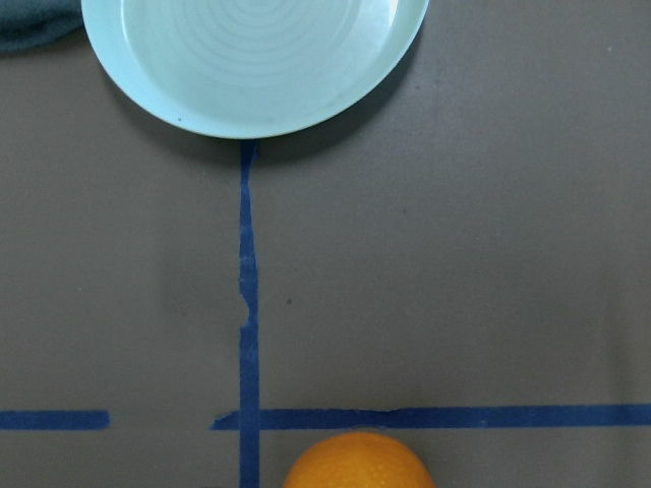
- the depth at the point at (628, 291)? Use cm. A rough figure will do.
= 23
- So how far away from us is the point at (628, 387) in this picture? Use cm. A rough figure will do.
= 22
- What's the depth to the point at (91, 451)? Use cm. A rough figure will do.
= 24
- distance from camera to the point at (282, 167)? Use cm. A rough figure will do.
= 25
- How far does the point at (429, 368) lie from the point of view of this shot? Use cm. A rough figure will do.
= 23
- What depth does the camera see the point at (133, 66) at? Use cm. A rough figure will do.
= 25
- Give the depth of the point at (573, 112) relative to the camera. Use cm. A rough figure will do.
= 24
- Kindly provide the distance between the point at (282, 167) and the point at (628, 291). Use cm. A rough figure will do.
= 18
